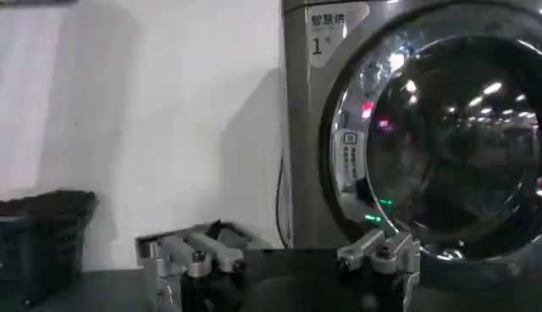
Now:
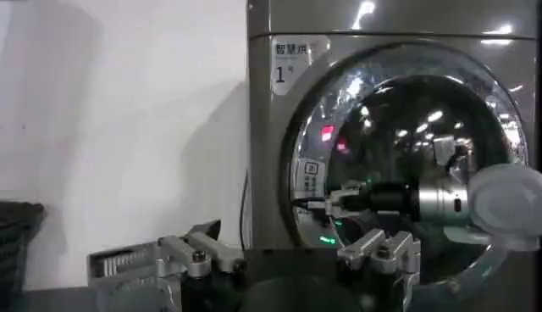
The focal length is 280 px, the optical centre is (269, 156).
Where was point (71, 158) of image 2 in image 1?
[117, 149]
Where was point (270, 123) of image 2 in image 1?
[308, 97]
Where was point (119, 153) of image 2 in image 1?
[160, 142]
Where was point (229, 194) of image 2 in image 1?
[265, 180]
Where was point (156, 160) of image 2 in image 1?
[194, 149]
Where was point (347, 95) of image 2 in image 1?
[388, 63]
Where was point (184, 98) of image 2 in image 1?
[218, 87]
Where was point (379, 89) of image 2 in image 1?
[422, 55]
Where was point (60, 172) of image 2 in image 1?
[108, 162]
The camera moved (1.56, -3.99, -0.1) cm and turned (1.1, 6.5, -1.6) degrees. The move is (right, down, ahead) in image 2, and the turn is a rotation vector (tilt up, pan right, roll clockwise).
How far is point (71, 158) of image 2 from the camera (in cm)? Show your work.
In image 1: (117, 149)
Lens distortion: small
Without the rotation = (117, 149) rotated by (-1.1, -6.5, 1.6) degrees = (73, 149)
Parallax in y = 149 - 158 = -9 px, too small to triangulate
Depth by eye ≈ 124.4 cm
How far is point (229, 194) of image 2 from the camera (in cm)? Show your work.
In image 1: (265, 180)
Lens distortion: small
Without the rotation = (265, 180) rotated by (-1.1, -6.5, 1.6) degrees = (232, 185)
Parallax in y = 185 - 194 = -9 px, too small to triangulate
Depth by eye ≈ 129.7 cm
